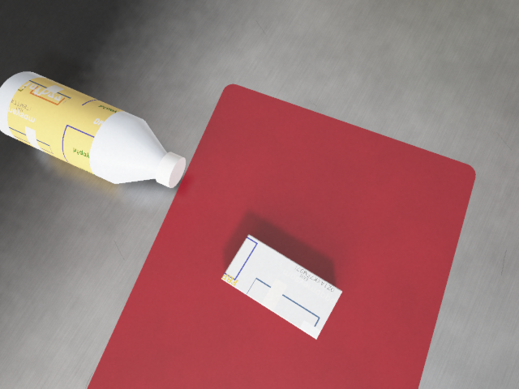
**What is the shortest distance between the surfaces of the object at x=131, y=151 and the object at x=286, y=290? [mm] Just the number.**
82

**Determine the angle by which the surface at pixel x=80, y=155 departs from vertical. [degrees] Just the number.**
41

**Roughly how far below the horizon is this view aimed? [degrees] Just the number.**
76

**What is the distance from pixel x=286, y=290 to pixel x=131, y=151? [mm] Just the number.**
176

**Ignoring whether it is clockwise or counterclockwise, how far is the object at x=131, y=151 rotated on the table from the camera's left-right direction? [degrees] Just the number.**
24

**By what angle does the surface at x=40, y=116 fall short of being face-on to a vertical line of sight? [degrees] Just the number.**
15

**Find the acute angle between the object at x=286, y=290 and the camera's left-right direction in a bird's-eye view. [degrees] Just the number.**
31

